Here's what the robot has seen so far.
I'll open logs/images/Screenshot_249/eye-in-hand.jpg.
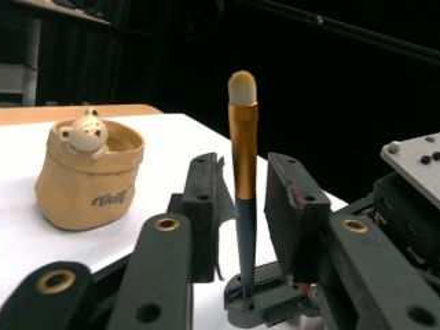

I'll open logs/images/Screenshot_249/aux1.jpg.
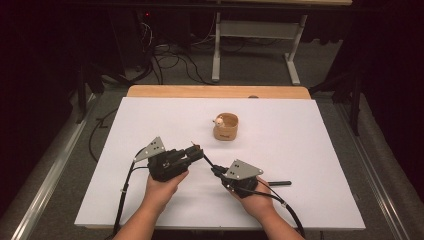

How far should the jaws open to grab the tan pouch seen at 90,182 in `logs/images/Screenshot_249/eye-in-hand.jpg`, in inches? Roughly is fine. 3
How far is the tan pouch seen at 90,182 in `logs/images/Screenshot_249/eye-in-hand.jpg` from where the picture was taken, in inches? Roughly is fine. 9
